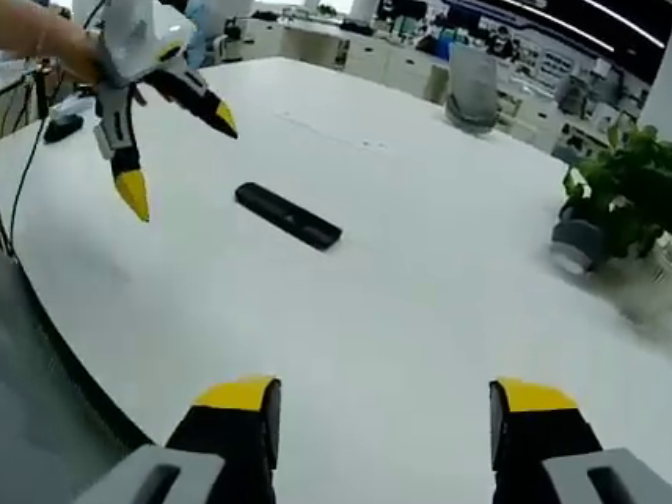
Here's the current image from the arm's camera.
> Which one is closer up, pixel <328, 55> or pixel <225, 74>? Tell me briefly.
Out of pixel <328, 55> and pixel <225, 74>, closest to the camera is pixel <225, 74>.
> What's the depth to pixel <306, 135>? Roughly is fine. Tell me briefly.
From where the picture was taken, pixel <306, 135> is about 614 millimeters away.
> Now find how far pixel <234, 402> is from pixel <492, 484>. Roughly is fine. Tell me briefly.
From pixel <492, 484> to pixel <234, 402> it is 234 millimeters.
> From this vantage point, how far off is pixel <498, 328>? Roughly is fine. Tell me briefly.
The range from the camera to pixel <498, 328> is 329 millimeters.
